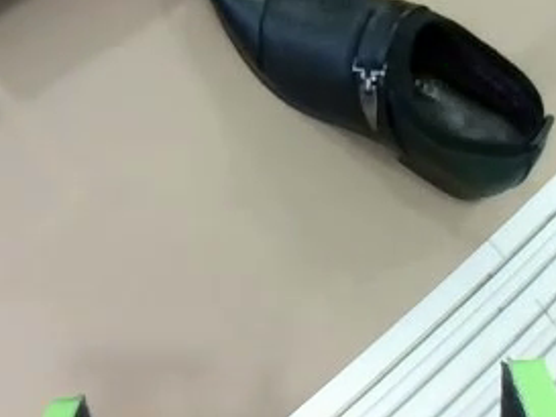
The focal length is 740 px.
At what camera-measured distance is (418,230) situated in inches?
20.39

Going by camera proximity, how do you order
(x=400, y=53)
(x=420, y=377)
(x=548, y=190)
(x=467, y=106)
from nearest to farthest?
(x=400, y=53)
(x=467, y=106)
(x=420, y=377)
(x=548, y=190)

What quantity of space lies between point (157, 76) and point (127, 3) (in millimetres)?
62

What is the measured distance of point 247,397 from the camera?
0.476 metres

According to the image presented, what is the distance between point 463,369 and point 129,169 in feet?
1.158

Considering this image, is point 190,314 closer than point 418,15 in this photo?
No

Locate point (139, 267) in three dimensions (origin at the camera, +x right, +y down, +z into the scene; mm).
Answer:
(-91, 39, 482)

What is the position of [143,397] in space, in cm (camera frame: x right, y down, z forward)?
(-8.7, 12.3, 46.5)

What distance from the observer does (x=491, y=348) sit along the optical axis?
654 millimetres

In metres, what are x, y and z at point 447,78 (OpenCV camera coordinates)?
(0.112, -0.086, 0.475)

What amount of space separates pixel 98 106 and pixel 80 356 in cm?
17.1

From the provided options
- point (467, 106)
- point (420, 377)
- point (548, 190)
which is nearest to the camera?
point (467, 106)

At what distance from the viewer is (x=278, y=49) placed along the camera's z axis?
48.7 cm

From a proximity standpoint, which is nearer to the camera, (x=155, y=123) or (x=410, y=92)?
(x=410, y=92)

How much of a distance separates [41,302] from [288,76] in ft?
0.731

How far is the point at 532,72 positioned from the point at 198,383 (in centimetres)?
34.9

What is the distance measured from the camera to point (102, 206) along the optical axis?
1.596 ft

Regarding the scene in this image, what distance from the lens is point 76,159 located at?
490 mm

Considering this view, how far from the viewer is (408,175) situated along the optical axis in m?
0.525

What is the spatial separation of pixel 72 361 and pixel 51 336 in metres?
0.021

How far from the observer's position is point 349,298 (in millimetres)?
500

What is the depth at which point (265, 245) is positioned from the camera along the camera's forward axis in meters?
0.499

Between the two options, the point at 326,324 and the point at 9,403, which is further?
the point at 326,324
